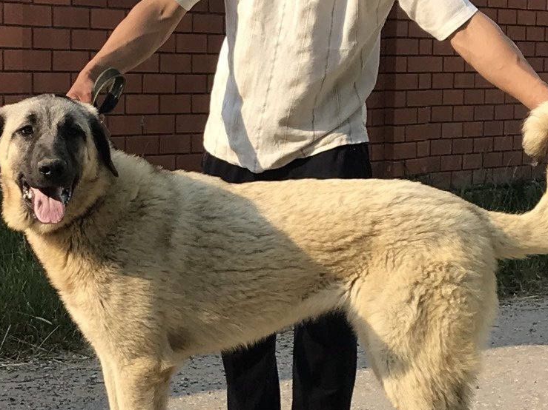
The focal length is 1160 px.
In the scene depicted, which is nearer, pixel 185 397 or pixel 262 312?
pixel 262 312

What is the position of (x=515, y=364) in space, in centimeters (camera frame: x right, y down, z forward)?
(130, 86, 624)

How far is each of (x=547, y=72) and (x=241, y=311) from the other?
7.89 meters

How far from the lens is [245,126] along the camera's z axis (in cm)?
434

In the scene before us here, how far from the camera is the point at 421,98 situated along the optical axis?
9753 millimetres

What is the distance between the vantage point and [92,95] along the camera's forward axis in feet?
12.8

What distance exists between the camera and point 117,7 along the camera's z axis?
7.85 meters

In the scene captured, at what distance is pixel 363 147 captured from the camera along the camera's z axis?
4.40m

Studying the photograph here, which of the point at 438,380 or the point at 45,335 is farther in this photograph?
the point at 45,335

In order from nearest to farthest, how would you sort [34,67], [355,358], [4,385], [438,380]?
1. [438,380]
2. [355,358]
3. [4,385]
4. [34,67]

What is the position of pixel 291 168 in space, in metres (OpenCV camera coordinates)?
(0.06, -0.14, 4.35)

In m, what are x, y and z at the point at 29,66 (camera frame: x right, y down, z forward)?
(-1.56, -0.88, 7.38)

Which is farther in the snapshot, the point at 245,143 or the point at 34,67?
the point at 34,67

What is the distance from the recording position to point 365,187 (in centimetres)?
383

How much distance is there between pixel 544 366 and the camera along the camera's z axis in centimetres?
621

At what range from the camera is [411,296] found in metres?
3.67

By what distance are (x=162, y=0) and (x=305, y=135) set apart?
75 cm

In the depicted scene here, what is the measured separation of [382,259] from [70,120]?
108 centimetres

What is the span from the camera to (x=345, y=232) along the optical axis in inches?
147

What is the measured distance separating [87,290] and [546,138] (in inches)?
61.9

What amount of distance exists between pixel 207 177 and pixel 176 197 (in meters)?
0.20

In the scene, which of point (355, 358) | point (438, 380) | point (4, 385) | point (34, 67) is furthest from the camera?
point (34, 67)

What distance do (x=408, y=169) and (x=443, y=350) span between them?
608cm
